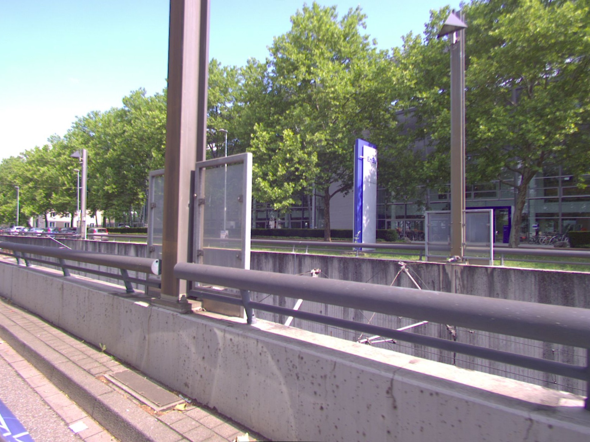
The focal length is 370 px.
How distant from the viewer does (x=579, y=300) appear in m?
7.54

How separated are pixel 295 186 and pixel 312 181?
0.47 feet

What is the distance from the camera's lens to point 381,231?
19502mm

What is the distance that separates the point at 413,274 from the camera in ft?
31.8

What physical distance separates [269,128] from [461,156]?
19486mm

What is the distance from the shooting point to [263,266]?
13.2 metres

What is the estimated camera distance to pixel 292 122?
2705mm

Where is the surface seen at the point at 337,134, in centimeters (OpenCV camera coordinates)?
(26, -53, 234)

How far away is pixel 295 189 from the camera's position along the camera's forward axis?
8.38 ft

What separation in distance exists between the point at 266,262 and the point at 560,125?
1302cm

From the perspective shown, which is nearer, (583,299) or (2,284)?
(2,284)

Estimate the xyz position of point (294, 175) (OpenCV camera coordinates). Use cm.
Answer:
(-1, -31, 260)

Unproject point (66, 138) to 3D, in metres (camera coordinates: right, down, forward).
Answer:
(-40.30, -14.15, 63.45)

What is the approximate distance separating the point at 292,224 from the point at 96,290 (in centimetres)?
2399

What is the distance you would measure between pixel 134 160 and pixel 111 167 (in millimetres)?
6886

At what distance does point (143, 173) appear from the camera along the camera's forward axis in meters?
43.1

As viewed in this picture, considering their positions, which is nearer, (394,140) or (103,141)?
(394,140)

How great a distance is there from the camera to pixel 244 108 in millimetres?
2567

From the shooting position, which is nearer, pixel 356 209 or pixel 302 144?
pixel 356 209

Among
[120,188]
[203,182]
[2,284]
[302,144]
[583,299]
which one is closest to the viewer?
[302,144]

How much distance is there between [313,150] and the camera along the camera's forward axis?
2.47 metres

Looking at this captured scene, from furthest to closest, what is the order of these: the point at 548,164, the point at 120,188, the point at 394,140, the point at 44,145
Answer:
the point at 44,145 → the point at 120,188 → the point at 394,140 → the point at 548,164

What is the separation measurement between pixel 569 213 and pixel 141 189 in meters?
52.3
